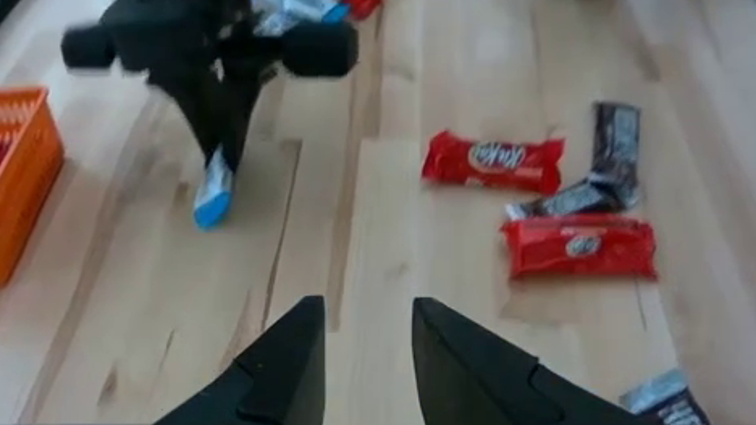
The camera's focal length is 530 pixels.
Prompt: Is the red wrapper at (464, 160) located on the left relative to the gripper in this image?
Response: No

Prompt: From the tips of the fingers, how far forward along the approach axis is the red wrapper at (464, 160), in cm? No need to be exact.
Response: 24 cm

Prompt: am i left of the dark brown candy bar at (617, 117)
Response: Yes

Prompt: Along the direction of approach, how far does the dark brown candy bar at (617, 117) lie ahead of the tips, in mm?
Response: 271 mm

